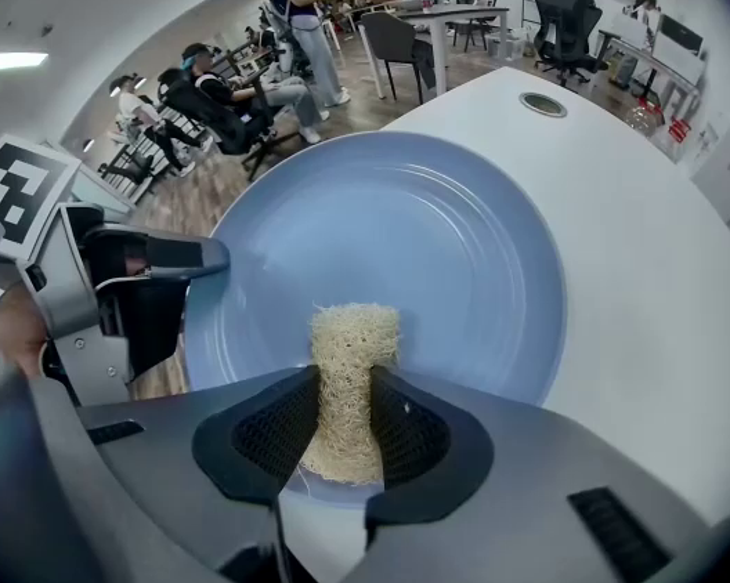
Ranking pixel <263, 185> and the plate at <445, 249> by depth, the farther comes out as pixel <263, 185>.
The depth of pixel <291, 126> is 170.7 cm.
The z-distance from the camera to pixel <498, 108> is 17.4 cm.
